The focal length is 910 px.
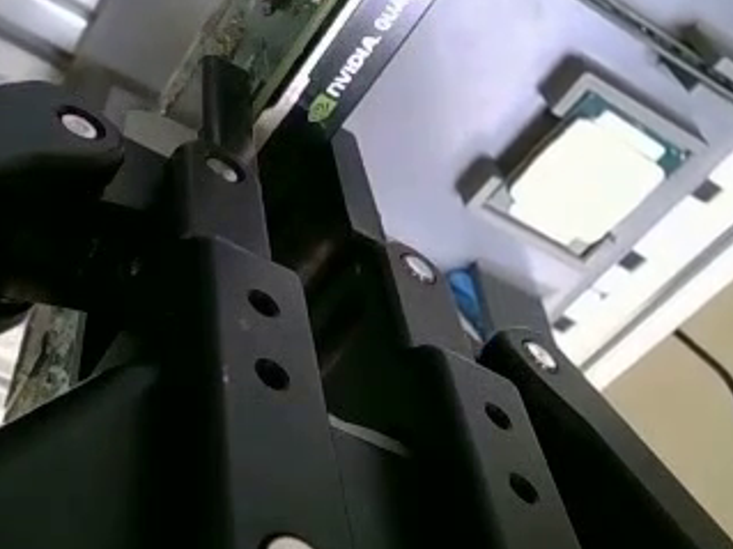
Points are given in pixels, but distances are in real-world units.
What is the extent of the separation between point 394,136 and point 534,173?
0.049m

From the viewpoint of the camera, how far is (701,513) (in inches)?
4.08

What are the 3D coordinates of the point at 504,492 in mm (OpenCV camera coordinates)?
(12, 19, 85)

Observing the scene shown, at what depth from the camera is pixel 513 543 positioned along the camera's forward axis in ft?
0.261

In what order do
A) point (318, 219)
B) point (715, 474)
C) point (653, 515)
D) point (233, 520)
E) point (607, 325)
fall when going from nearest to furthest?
point (233, 520), point (653, 515), point (318, 219), point (607, 325), point (715, 474)

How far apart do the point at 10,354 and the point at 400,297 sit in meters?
0.316

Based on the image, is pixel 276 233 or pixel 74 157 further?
pixel 276 233

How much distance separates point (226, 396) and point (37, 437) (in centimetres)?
1.5

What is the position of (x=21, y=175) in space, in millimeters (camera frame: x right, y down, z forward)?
(-37, -10, 93)

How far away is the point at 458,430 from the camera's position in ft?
0.298

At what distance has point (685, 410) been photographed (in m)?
1.706

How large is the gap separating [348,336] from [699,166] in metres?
0.259

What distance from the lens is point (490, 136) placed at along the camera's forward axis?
0.325m

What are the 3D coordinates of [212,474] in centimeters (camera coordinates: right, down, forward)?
(-1.2, 1.5, 6.9)

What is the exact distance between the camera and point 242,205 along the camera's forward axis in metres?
0.110

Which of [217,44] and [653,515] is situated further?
[217,44]

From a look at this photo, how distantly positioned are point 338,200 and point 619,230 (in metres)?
0.246

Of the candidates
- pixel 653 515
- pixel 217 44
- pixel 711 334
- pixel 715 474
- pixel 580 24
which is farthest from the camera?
pixel 715 474

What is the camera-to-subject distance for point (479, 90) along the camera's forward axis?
31.3 centimetres

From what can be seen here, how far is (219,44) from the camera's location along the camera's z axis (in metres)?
0.157

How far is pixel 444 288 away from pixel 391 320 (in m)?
0.015

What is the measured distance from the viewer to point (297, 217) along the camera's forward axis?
0.450 feet

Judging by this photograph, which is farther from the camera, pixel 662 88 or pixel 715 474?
pixel 715 474
